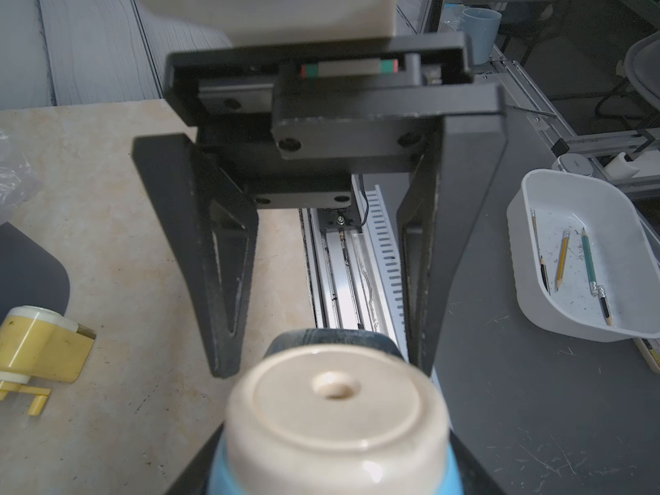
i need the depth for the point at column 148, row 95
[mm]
~609 millimetres

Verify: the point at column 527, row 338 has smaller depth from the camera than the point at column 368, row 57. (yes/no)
No

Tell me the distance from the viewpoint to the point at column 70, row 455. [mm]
~286 millimetres

